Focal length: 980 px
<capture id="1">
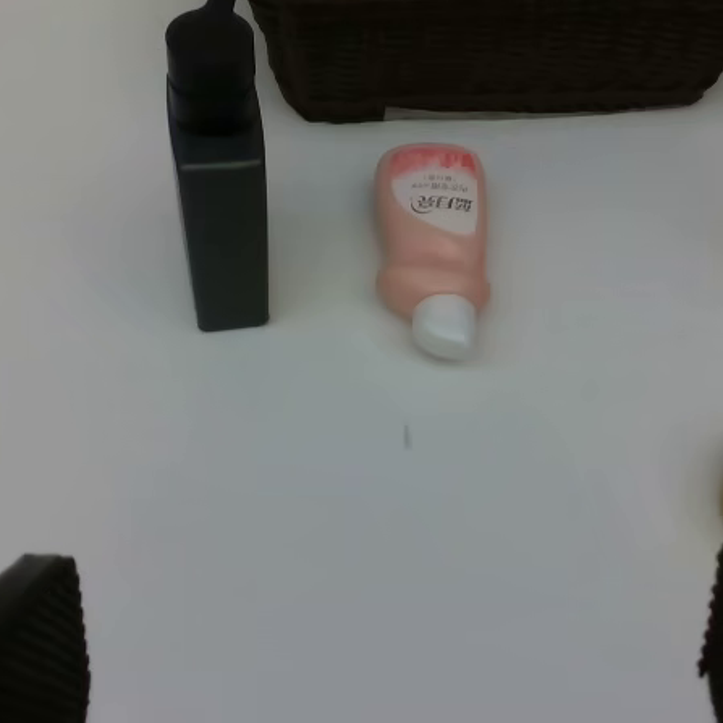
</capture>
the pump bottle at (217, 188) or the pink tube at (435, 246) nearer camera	The pump bottle.
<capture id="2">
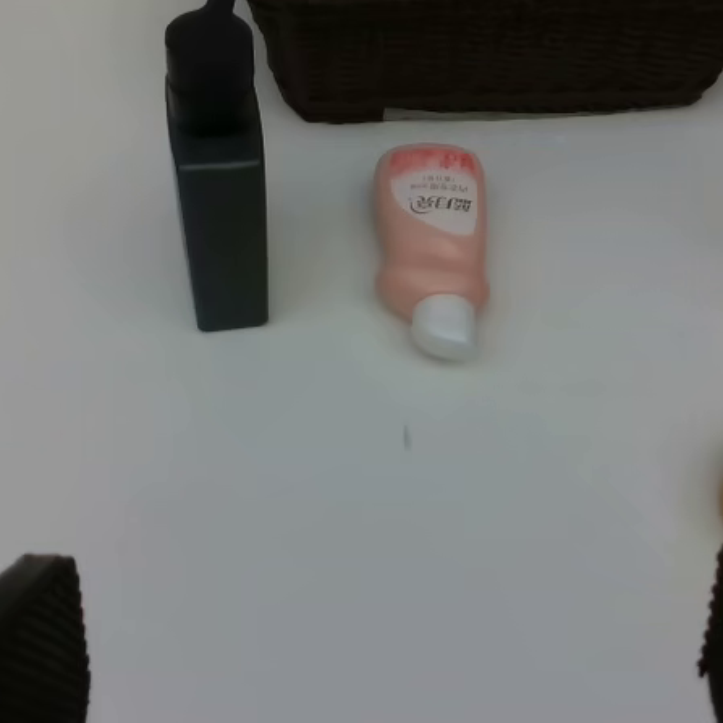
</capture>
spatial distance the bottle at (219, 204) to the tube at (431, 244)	109 mm.
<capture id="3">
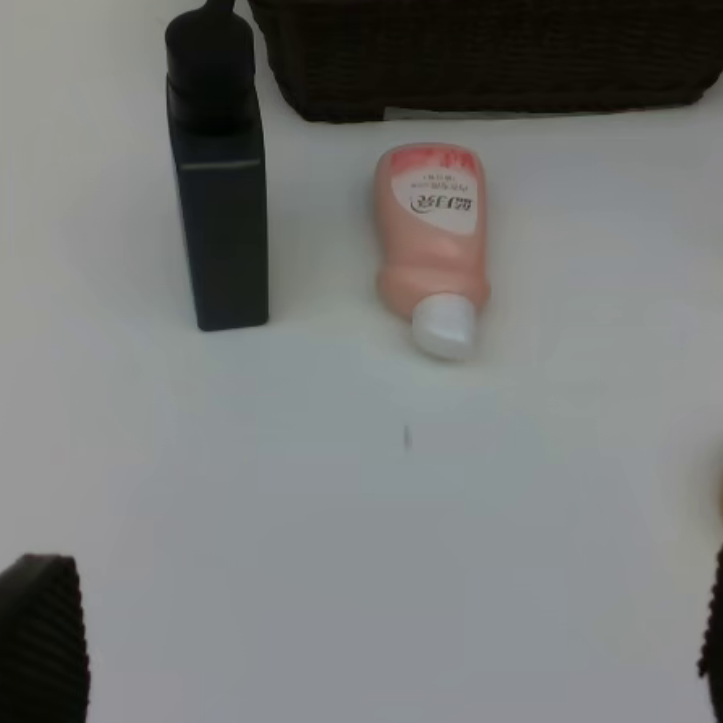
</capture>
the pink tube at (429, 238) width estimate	48 mm.
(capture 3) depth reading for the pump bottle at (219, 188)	375 mm.
